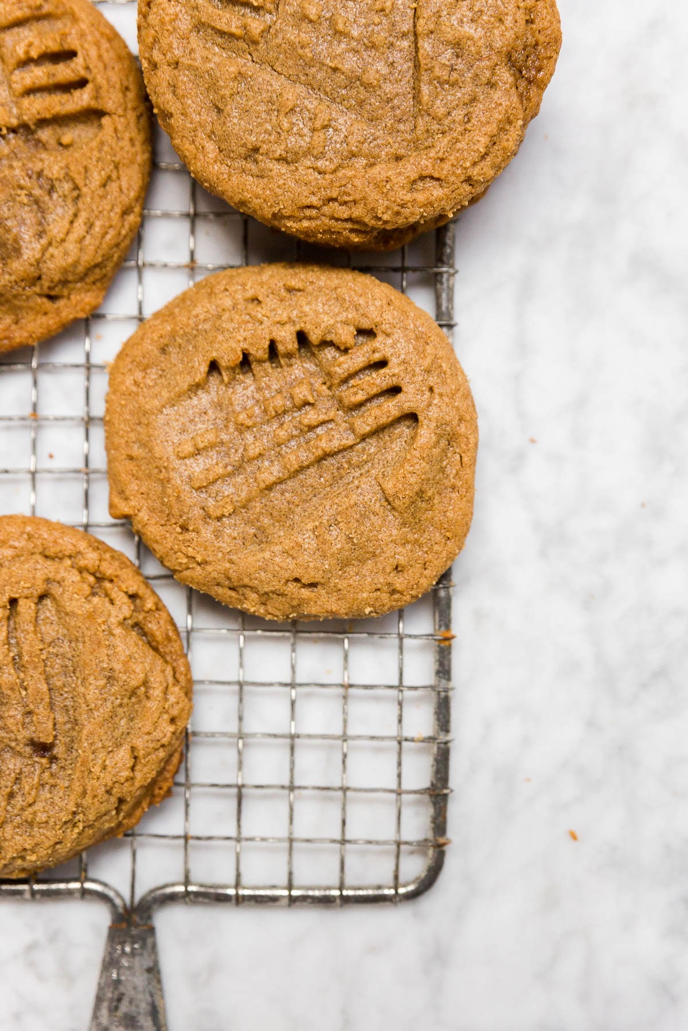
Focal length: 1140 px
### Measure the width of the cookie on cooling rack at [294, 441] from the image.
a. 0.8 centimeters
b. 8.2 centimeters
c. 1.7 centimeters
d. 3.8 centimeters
b

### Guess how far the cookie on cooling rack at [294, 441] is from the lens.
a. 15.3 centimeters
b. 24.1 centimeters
b

